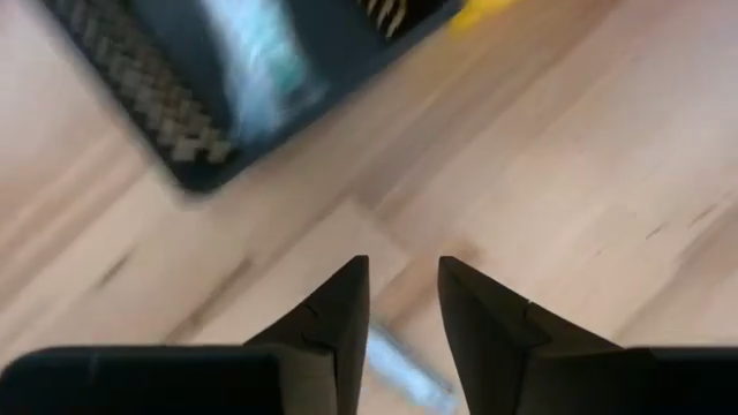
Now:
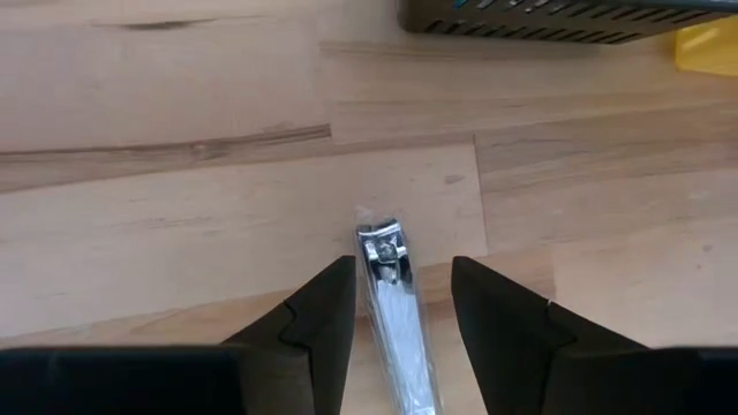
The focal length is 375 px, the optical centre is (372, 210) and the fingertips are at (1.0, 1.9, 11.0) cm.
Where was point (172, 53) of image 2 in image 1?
[133, 281]
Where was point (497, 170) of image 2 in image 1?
[379, 202]
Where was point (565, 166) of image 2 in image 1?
[424, 163]
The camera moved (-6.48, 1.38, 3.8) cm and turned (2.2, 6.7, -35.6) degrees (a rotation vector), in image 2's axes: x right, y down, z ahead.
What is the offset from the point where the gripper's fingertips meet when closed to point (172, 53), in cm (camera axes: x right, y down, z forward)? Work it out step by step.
In image 1: (133, 281)
Lens distortion: small
Corrected for the turn = (133, 281) rotated by (-2.2, -6.7, 35.6) degrees = (68, 121)
Parallax in x = 68 - 172 = -104 px
Pixels from centre = 68 - 372 = -304 px
Depth = (focal length * move right - pixels from centre * move ahead) / parallax = (375 * (-6.48) - (-304) * 3.8) / (-104) = (-2430 - (-1155.2)) / (-104) = -1274.8 / (-104) = 12.3 cm
Right of the camera = (x - centre x) * depth / focal length = (172 - 372) * 12.3 / 375 = -6.6 cm
Down from the camera = (y - centre y) * depth / focal length = (53 - 210) * 12.3 / 375 = -5.1 cm
From the fingertips = (right, down, depth) - fingertips = (-6.6, -5.1, 12.3) - (1.0, 1.9, 11.0) = (-7.6, -7.0, 1.3) cm
If I closed now, would that point be between the fingertips? no
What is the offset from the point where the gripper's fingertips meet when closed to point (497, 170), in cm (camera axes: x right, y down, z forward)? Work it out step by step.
In image 1: (379, 202)
Lens distortion: small
Corrected for the turn = (379, 202) rotated by (-2.2, -6.7, 35.6) degrees = (337, 208)
Parallax in x = 337 - 497 = -160 px
Pixels from centre = 337 - 372 = -35 px
Depth = (focal length * move right - pixels from centre * move ahead) / parallax = (375 * (-6.48) - (-35) * 3.8) / (-160) = (-2430 - (-133)) / (-160) = -2297 / (-160) = 14.4 cm
Right of the camera = (x - centre x) * depth / focal length = (497 - 372) * 14.4 / 375 = 4.8 cm
Down from the camera = (y - centre y) * depth / focal length = (170 - 210) * 14.4 / 375 = -1.5 cm
From the fingertips = (right, down, depth) - fingertips = (4.8, -1.5, 14.4) - (1.0, 1.9, 11.0) = (3.8, -3.4, 3.4) cm
If I closed now, would that point be between the fingertips? no
